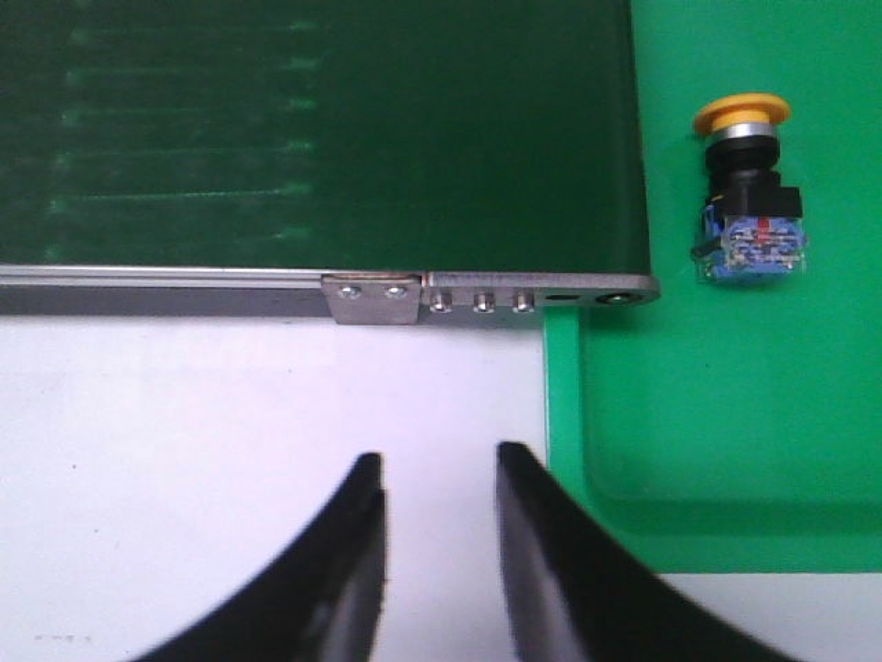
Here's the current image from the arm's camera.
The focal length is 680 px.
What is the fingertip distance to the green belt? Answer in a sentence. -> Distance is 15.4 cm.
What is the fingertip distance to the metal bracket? Answer in a sentence. -> Distance is 12.1 cm.
What is the fingertip distance to the button? Answer in a sentence. -> Distance is 22.2 cm.
What is the fingertip distance to the bright green tray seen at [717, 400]? Answer in a sentence. -> Distance is 20.9 cm.
